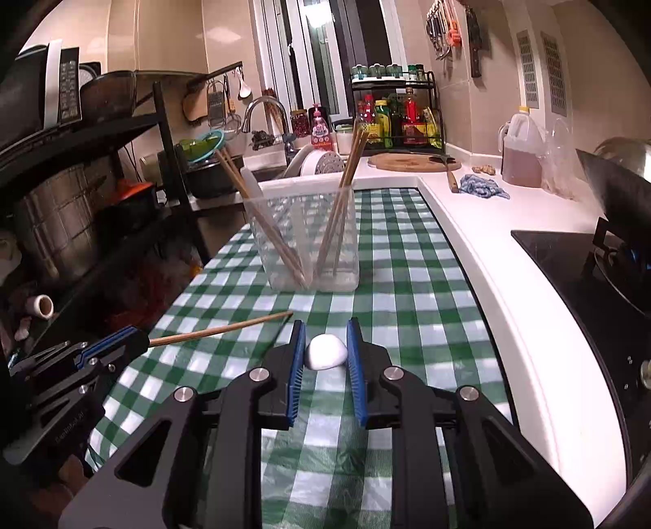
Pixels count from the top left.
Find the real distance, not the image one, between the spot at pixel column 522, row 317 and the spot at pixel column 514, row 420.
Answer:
10.5 cm.
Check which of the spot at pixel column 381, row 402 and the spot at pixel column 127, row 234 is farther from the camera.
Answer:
The spot at pixel column 127, row 234.
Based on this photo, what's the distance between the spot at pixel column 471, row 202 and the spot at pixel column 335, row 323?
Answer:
39.2 cm.
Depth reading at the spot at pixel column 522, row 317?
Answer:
19.3 cm.
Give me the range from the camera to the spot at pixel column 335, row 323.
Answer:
31.0 cm.
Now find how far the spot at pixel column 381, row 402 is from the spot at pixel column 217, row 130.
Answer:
145.9 cm.
